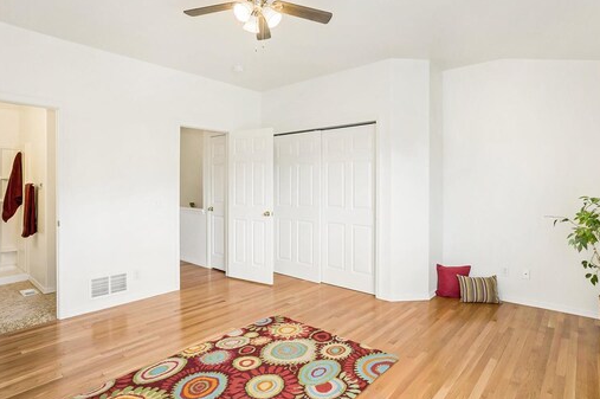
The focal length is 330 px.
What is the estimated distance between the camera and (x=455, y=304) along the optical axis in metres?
3.61

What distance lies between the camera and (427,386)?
220 cm

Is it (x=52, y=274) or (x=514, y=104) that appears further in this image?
(x=52, y=274)

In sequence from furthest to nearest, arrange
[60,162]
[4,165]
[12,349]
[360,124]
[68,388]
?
1. [4,165]
2. [360,124]
3. [60,162]
4. [12,349]
5. [68,388]

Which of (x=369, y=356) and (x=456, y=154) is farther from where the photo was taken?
(x=456, y=154)

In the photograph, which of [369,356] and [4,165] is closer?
[369,356]

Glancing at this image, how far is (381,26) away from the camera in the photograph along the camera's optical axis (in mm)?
2852

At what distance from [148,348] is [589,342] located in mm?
3634

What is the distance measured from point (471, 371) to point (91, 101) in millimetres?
4211

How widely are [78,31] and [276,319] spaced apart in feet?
10.7

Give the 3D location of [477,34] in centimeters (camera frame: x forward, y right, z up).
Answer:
(292, 164, 152)

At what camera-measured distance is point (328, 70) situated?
409 cm

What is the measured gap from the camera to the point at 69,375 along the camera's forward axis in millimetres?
2475

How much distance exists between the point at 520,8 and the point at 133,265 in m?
4.45

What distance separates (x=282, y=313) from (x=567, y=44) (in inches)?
148

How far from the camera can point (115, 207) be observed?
3.77 metres

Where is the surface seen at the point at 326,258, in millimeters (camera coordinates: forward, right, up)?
(4488, 359, -778)

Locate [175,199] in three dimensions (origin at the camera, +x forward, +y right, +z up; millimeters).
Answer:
(4248, -1526, 11)

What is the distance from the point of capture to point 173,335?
3059 mm

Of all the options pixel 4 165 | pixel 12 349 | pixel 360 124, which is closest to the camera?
pixel 12 349

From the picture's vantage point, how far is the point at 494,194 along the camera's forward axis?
3.71m

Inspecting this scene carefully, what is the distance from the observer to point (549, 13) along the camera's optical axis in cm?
242

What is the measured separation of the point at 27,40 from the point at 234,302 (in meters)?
3.23
